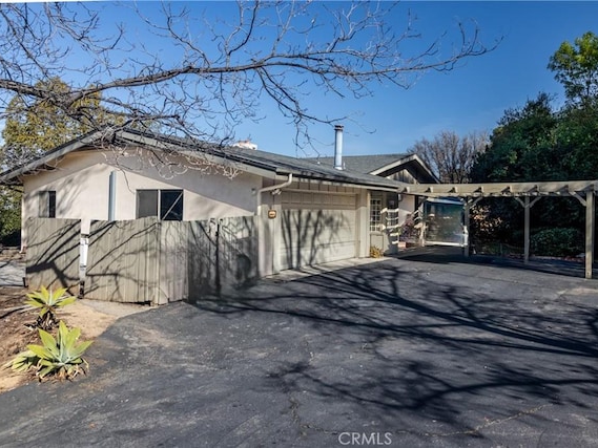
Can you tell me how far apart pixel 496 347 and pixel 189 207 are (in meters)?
7.90

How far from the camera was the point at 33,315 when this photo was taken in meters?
6.98

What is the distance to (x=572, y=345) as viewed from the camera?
5953mm

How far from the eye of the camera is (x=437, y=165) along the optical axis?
39205 millimetres

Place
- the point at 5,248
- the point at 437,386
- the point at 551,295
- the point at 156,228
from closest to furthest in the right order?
the point at 437,386, the point at 156,228, the point at 551,295, the point at 5,248

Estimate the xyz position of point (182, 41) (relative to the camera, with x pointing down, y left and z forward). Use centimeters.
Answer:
(-200, 128, 496)

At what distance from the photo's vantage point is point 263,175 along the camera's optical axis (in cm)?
998

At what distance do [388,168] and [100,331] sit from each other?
15153mm

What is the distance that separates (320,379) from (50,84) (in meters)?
4.37

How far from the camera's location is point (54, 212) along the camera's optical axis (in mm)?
13845

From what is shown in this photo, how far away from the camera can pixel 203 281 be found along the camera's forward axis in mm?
8893

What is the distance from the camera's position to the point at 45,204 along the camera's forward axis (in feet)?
46.1

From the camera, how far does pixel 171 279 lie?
27.0 ft

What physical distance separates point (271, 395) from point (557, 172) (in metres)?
17.8

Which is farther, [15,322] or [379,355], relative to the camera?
[15,322]

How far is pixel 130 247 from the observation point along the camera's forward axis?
8207 mm

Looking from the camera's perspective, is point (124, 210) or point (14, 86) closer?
point (14, 86)

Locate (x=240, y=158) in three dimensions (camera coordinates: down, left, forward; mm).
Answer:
(-1416, 1279, 9845)

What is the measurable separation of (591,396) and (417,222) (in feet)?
59.6

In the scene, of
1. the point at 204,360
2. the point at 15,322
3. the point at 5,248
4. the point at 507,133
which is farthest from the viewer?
the point at 507,133

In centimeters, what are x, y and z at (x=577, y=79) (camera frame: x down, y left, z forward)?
(-922, -1770, 2876)

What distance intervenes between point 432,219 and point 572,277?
11606 millimetres
